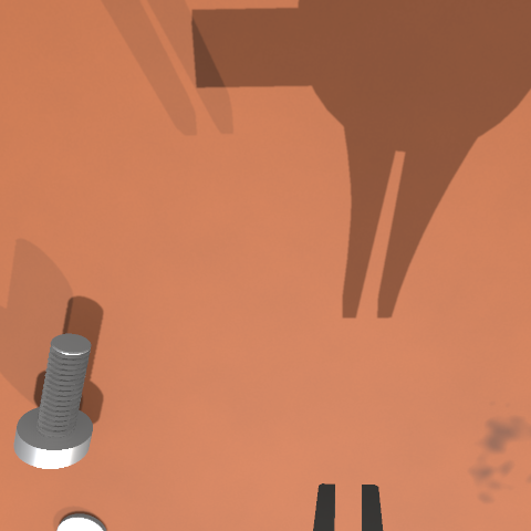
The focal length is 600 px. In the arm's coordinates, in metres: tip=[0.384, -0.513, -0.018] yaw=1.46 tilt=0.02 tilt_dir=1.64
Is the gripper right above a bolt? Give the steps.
Bolt: at (59, 409)
Going straight down, the gripper lands at: (346, 391)
Error right in the image ≈ -0.090 m
Error up in the image ≈ 0.003 m
Image right, in the arm's axes = (cos(yaw), sin(yaw)) = (cos(1.46), sin(1.46)) = (0.111, 0.994)
Image up, in the arm's axes = (-sin(yaw), cos(yaw)) = (-0.994, 0.111)
Move = error right · image right + error up · image up = -0.090 · (0.111, 0.994) + 0.003 · (-0.994, 0.111) = (-0.013, -0.089) m
Target = tip + move = (0.384, -0.513) + (-0.013, -0.089) = (0.371, -0.602) m
Distance to move = √((-0.013)² + (-0.089)²) = 0.090 m
Lined up (within 0.02 m)? 0.090 ≥ 0.02, so no
